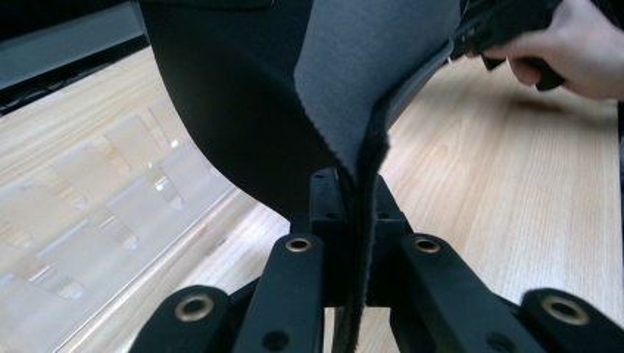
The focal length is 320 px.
farther item, the strap at (368, 72) vs pixel (567, 72)	Pixel (567, 72).
pixel (209, 172) camera depth	34.1 centimetres.
lens-to-pixel (364, 53) distance	6.5 centimetres.
pixel (378, 296) depth from viewpoint	8.4 centimetres.
closer: pixel (529, 93) or pixel (524, 31)	Pixel (524, 31).
